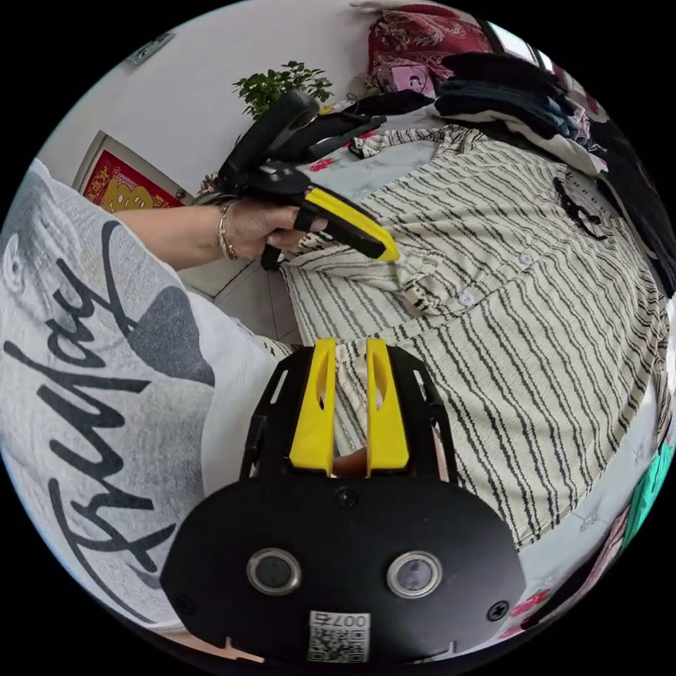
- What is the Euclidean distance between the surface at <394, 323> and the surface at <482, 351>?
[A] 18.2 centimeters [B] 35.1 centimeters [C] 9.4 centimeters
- [C]
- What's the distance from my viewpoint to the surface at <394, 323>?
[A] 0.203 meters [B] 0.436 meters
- [A]
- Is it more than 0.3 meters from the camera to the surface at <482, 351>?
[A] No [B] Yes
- [A]
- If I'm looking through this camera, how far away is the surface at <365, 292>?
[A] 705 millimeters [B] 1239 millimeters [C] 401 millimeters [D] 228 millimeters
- [D]
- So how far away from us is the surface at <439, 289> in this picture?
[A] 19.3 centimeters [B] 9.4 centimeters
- [A]
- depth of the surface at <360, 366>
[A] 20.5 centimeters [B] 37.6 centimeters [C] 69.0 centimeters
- [A]
